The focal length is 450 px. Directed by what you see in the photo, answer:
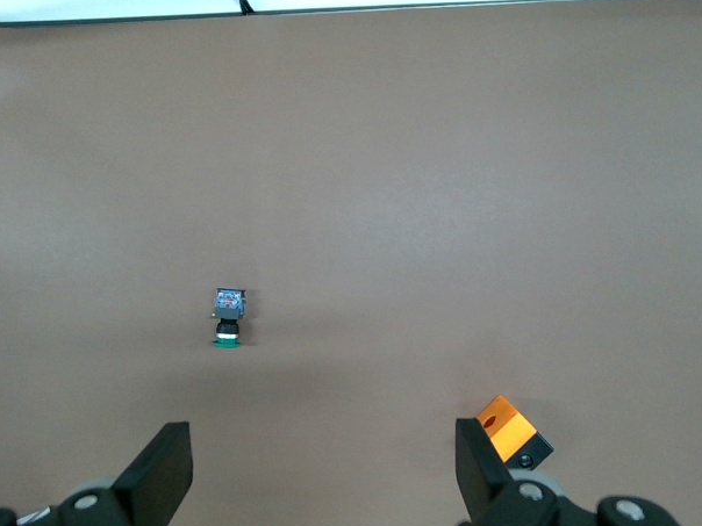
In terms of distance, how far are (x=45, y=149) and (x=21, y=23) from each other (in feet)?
0.589

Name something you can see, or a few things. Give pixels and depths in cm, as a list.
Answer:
- button (228, 317): 59.5 cm

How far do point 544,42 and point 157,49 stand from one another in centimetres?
53.9

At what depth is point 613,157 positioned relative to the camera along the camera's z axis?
0.614 metres

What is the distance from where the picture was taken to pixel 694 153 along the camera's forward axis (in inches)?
24.08

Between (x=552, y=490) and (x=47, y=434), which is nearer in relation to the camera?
(x=552, y=490)

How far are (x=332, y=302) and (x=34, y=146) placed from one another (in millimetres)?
475

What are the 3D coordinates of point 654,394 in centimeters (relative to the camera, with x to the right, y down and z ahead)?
(42.1, 18.2, 61.4)

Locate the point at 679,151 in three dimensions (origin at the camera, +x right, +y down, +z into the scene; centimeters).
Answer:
(45.3, -15.4, 61.2)

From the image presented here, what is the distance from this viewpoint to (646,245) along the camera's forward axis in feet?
2.012

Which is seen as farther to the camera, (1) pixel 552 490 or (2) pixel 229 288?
(2) pixel 229 288

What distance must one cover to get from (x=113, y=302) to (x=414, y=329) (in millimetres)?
422

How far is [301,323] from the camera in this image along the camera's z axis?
24.54 inches

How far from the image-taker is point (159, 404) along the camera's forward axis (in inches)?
24.66

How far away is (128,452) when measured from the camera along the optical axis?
62.6cm

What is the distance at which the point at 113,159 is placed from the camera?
2.061 feet

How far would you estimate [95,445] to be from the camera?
0.627 m
